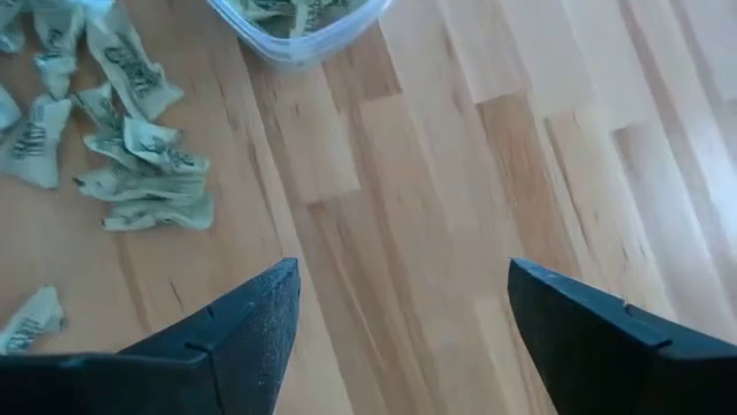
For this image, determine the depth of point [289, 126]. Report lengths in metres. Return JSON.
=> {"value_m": 0.222}
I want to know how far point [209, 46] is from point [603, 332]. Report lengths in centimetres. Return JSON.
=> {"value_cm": 23.8}
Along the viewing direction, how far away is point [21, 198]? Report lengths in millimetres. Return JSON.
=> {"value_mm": 195}
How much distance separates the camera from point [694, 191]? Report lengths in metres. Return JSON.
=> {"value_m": 0.263}
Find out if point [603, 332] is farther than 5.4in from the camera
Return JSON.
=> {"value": false}
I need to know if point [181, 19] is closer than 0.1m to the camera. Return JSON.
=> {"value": false}
